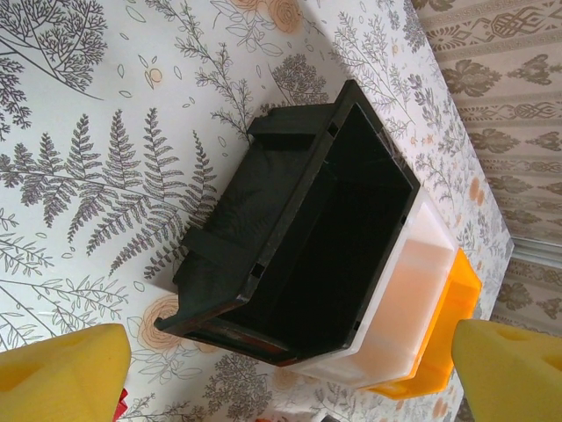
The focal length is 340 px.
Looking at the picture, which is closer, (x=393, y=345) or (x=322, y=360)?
(x=322, y=360)

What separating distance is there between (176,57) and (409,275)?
30.3cm

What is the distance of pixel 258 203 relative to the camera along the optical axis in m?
0.21

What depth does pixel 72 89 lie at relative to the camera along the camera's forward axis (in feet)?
0.57

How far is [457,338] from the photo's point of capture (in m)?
0.09

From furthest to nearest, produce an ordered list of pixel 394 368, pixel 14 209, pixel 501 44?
pixel 501 44 > pixel 394 368 > pixel 14 209

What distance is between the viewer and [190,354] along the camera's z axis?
0.821ft

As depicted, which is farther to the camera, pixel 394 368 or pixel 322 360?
pixel 394 368

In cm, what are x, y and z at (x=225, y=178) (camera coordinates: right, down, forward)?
(-4.2, -2.3, 24.5)

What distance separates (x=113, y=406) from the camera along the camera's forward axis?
0.09 meters

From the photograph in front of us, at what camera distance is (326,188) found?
0.32 m

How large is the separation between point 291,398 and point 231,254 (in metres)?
0.22

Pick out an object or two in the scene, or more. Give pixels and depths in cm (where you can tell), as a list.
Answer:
- white bin (413, 291): 35.5 cm
- black bin (264, 221)

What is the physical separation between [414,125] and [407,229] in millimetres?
185

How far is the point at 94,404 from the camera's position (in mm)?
79

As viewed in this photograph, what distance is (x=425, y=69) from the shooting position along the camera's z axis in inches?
15.84

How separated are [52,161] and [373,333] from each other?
32.3cm

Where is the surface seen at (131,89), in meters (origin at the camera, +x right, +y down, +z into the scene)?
(-0.087, -0.070, 0.194)
